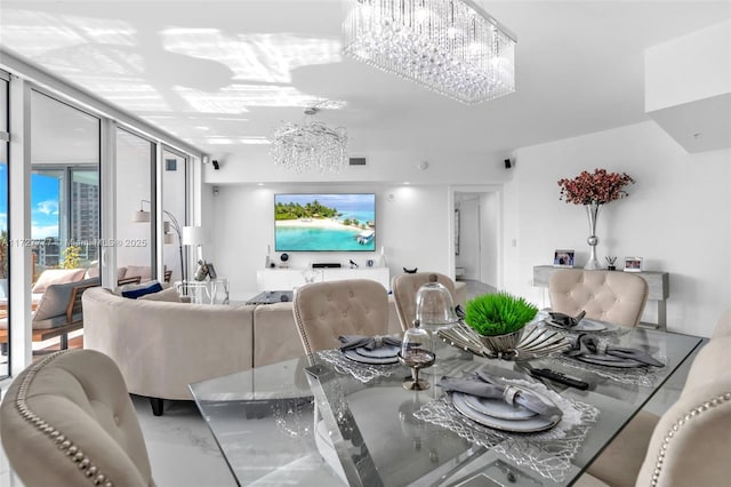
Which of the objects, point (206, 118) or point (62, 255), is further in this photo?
point (206, 118)

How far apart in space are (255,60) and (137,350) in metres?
2.27

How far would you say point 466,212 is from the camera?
29.7 feet

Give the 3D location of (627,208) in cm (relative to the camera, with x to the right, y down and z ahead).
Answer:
(326, -43, 438)

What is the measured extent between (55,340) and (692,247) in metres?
6.67

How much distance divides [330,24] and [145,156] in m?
3.61

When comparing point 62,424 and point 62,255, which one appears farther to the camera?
point 62,255

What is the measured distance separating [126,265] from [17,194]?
1.53 meters

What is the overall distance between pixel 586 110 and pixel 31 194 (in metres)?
5.43

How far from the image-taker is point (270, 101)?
3.56 m

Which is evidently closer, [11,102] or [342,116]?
[11,102]

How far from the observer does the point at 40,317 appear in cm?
308

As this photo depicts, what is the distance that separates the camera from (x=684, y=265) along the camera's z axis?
13.0ft

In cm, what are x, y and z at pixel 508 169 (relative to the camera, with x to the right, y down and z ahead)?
(235, -121, 578)

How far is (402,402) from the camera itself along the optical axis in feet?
3.43

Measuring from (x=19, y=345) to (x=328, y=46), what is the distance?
3454mm

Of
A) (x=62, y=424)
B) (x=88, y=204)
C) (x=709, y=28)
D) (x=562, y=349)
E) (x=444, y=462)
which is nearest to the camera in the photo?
(x=62, y=424)

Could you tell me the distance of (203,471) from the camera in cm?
181

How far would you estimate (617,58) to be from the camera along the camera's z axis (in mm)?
2748

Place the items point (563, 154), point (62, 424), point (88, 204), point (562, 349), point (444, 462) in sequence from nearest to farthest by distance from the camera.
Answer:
point (62, 424) → point (444, 462) → point (562, 349) → point (88, 204) → point (563, 154)

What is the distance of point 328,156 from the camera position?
4.32m

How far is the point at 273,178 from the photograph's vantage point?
5.79 meters

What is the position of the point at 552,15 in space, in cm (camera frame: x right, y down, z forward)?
(116, -142, 220)
